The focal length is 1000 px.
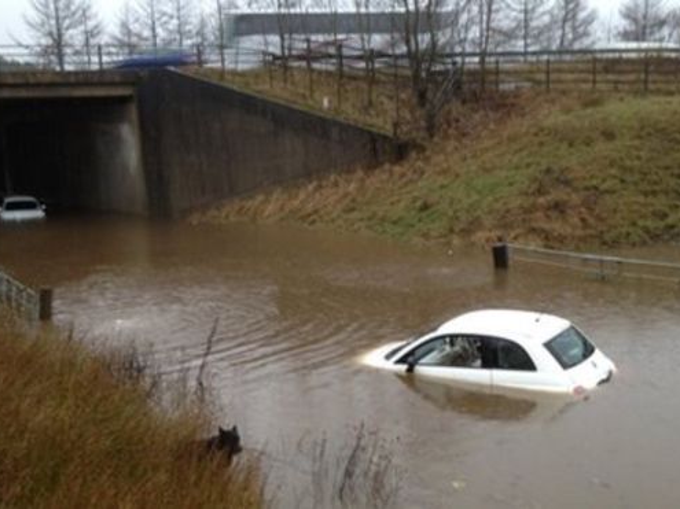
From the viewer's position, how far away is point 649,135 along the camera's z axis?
107 feet

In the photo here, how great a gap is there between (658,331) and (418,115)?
23573 mm

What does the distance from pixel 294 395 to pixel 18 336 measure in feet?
13.9

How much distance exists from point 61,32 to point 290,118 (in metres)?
33.2

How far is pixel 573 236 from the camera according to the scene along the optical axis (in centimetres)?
2815

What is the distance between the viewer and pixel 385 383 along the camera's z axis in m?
15.1

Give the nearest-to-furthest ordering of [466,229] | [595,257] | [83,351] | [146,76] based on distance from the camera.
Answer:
[83,351]
[595,257]
[466,229]
[146,76]

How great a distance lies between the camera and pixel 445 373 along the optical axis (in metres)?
15.0

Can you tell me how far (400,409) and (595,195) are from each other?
58.2 ft

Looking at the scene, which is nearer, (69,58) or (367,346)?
(367,346)

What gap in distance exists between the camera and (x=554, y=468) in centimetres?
1157

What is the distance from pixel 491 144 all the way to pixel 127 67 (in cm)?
1668

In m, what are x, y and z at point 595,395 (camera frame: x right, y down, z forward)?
(3.58, 1.98, 14.05)

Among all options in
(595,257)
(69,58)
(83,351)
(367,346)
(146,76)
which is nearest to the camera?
(83,351)

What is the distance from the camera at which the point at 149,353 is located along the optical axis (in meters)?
16.3

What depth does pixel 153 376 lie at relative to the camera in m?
13.0

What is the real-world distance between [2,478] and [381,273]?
727 inches

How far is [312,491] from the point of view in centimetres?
1096

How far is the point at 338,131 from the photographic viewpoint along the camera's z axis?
38470mm

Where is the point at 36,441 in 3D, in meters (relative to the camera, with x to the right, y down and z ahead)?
(-2.39, 1.47, 7.92)

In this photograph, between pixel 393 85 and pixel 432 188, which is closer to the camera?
pixel 432 188

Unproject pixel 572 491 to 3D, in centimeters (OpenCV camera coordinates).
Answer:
(252, 258, 1091)

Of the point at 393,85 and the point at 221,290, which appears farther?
the point at 393,85
